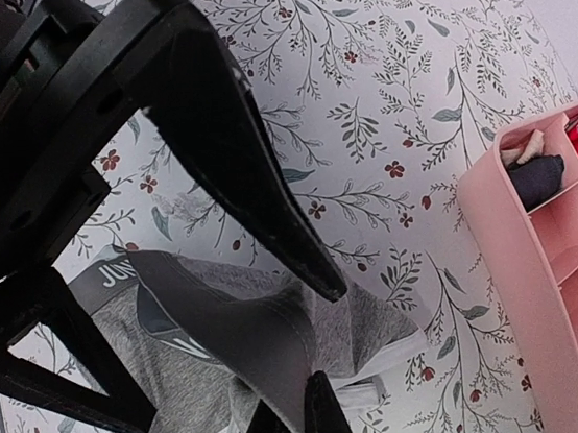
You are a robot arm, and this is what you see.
Roughly how far is the spot at (391, 217) from the spot at (2, 216) in the actual scene?
10.6 in
What's the depth of the spot at (450, 410) in this frame?
9.5 in
Quick one: the spot at (571, 50) or the spot at (391, 217), which is farther out from the camera?
The spot at (571, 50)
Guess how far the spot at (433, 344) is from the lens.
10.1 in
Seen from the camera, which is farther off, the spot at (2, 216) or the spot at (335, 13)?
The spot at (335, 13)
